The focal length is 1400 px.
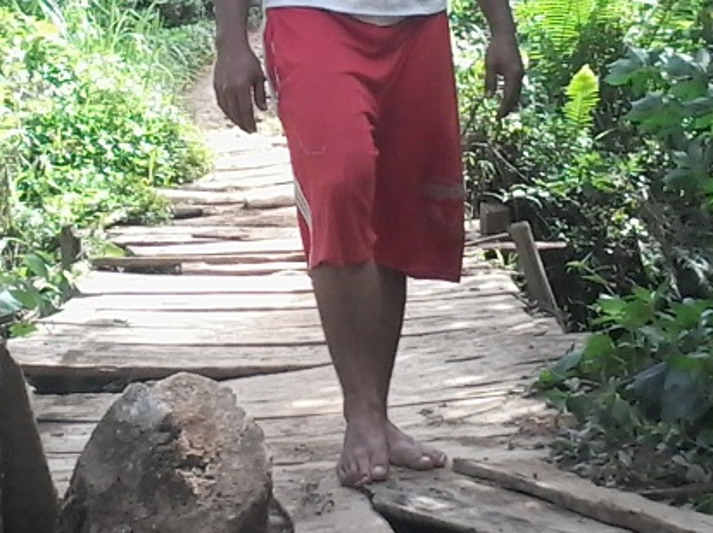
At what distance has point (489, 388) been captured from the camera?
3.99 m

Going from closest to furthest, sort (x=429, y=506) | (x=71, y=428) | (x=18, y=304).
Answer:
(x=429, y=506) → (x=71, y=428) → (x=18, y=304)

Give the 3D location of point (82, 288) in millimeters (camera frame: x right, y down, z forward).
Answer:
(-1026, 83, 5203)

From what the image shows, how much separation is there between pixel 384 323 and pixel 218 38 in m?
0.76

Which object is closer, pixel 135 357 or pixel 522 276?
pixel 135 357

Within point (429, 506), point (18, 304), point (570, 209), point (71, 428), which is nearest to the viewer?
point (429, 506)

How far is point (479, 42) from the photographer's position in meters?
8.17

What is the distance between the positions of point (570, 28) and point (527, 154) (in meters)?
0.81

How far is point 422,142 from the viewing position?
10.6ft

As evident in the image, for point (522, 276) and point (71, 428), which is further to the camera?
point (522, 276)

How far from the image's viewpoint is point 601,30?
6.76m

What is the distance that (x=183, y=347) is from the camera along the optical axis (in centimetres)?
446

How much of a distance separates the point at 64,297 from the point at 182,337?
2.54 feet

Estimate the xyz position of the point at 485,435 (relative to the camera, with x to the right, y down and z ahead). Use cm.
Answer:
(33, 43, 360)

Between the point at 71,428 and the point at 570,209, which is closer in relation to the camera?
the point at 71,428

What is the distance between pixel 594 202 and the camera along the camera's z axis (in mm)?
5864

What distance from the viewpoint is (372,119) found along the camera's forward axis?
3.10 meters

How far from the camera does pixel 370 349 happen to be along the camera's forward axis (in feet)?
10.3

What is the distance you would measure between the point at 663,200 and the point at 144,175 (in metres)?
3.19

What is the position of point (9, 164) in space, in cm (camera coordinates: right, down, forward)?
(-151, -44, 604)

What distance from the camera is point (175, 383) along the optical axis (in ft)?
8.88

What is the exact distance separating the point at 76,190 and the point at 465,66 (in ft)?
7.25

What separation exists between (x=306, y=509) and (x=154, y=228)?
11.7ft
